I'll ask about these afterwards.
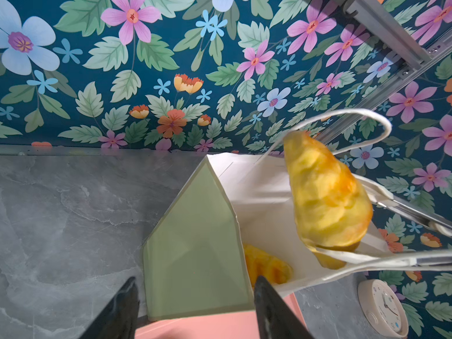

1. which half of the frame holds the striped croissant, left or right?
right
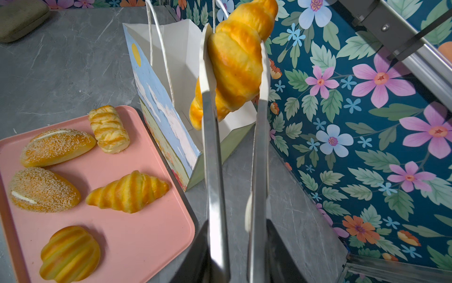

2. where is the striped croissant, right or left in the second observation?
left
